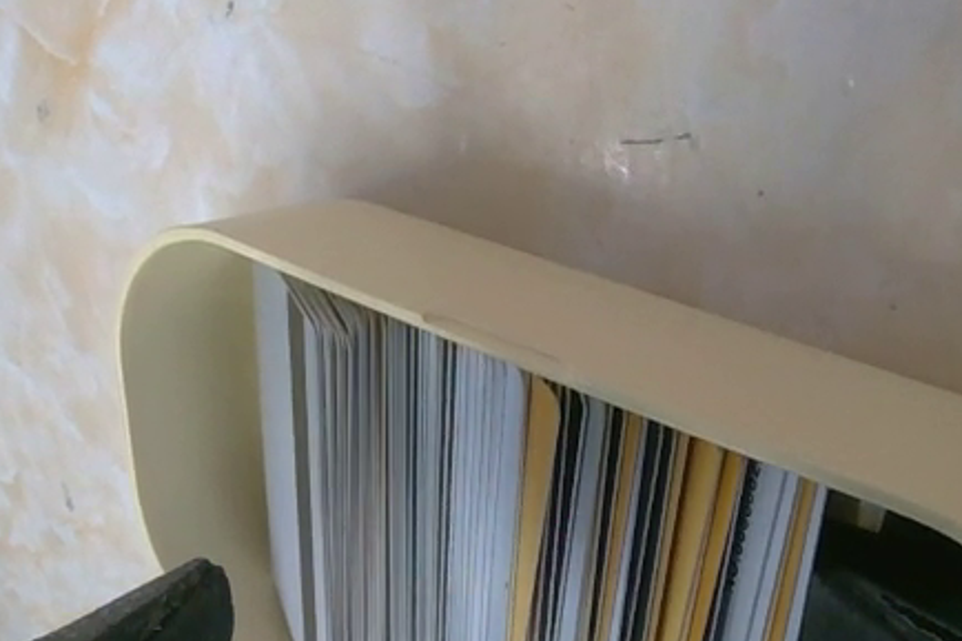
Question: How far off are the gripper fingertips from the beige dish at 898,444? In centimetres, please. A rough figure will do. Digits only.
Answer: 6

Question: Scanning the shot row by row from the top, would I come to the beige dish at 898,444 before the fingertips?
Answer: yes

